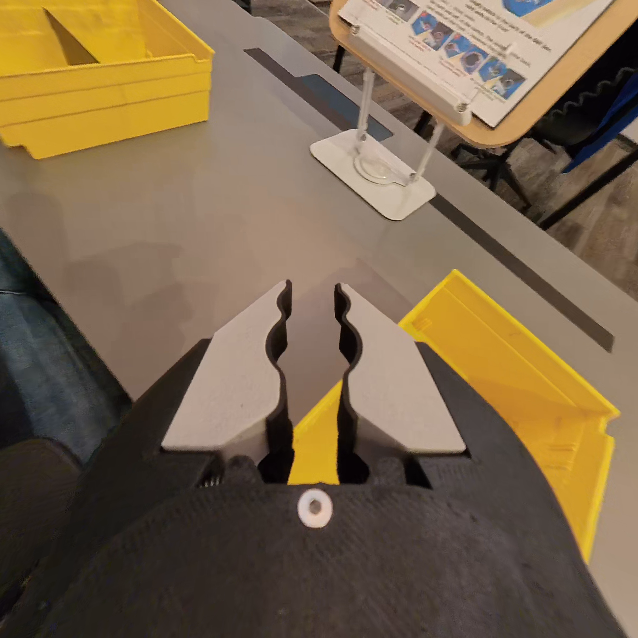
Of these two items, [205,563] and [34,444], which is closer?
[205,563]

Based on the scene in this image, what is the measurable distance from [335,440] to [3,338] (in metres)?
0.353

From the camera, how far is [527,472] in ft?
0.200

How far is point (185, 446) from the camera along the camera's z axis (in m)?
0.063

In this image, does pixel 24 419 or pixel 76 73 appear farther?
pixel 76 73

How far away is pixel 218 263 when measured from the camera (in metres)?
0.371

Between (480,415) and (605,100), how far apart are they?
221.9cm

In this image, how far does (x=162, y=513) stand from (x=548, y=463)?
1.227ft

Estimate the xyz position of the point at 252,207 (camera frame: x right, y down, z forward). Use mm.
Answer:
(-103, -174, 430)

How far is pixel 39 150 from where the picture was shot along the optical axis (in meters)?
0.359

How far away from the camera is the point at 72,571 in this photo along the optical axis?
45 millimetres

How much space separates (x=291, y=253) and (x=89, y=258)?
24.5 centimetres

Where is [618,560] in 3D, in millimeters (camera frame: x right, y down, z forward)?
(330, 265, 330)

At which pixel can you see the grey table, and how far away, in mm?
[194,211], 397 mm

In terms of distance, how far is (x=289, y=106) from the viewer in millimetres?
582

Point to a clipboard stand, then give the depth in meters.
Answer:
[448, 49], 0.371 meters

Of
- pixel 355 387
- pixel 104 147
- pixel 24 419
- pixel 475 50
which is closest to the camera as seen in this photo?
pixel 355 387

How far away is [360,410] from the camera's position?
72 mm

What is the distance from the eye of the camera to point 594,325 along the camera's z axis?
1.670ft
